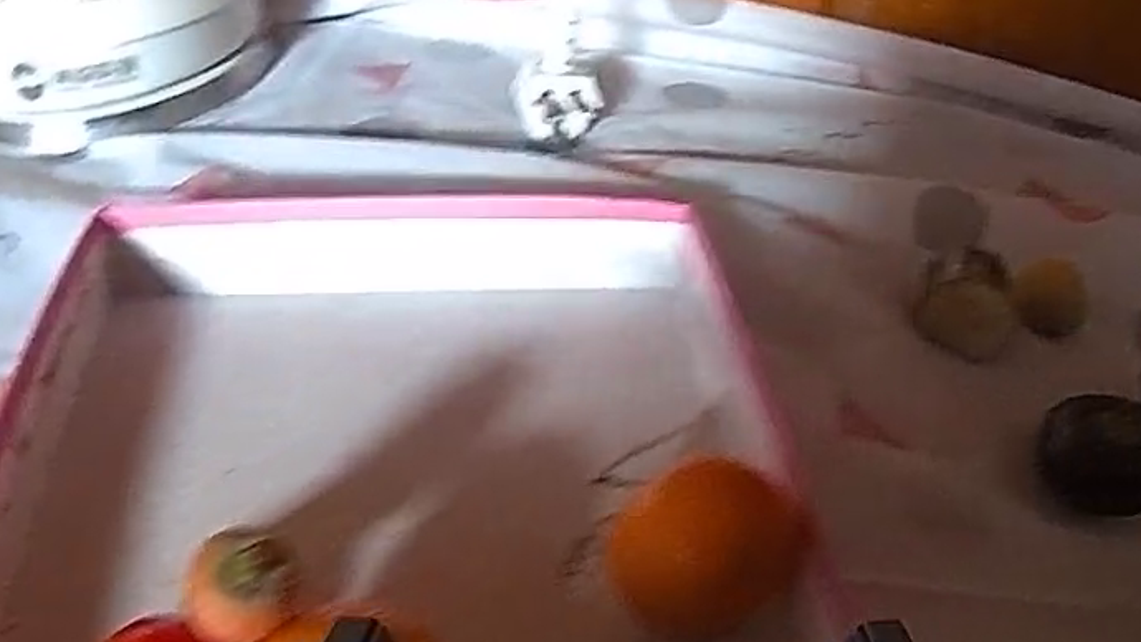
**Question:** After a left-right flip of the image, is the persimmon to the right or left of the orange at column 706, row 550?
**Answer:** right

**Question:** Suppose the persimmon gets bumped leftward in the photo. Does that move it toward the centre?
**Answer:** no

**Question:** Scanning the photo from its right edge to its left, does the centre come after or before the pink-rimmed white tray at column 326, row 219?
**Answer:** before

